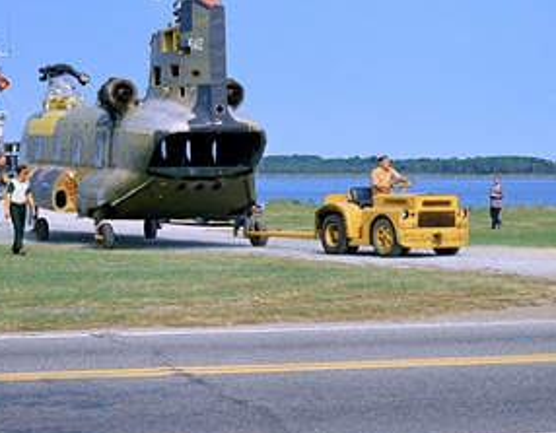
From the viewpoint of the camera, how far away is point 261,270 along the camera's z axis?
2371 cm

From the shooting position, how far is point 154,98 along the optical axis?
31.6 metres

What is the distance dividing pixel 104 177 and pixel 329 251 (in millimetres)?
5526

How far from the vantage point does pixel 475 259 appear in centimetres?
2760

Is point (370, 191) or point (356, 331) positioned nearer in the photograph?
point (356, 331)

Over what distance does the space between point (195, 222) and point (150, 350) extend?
1966 centimetres

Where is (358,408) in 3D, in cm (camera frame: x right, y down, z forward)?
(60, 142, 1061)

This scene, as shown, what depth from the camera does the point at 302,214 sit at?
177 feet

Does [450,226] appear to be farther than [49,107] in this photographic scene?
No

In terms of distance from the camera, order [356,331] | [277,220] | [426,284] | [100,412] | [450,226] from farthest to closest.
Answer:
[277,220], [450,226], [426,284], [356,331], [100,412]

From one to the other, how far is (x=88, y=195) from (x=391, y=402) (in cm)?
2177

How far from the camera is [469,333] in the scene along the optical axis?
50.8 ft

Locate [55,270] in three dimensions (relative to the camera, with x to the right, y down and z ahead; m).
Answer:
(-3.62, 0.88, 23.48)

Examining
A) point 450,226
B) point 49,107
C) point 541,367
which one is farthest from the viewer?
point 49,107

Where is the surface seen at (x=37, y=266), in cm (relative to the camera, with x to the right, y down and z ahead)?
(-408, 85, 2455)

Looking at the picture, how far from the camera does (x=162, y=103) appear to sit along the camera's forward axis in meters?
31.3

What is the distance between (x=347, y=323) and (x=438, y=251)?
1268cm

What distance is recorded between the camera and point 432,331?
15705 mm

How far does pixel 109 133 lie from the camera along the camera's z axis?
107 feet

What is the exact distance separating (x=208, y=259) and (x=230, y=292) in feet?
24.8

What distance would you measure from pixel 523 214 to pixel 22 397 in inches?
1866

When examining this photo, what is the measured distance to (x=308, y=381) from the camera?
39.0 feet

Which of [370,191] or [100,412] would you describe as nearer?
[100,412]
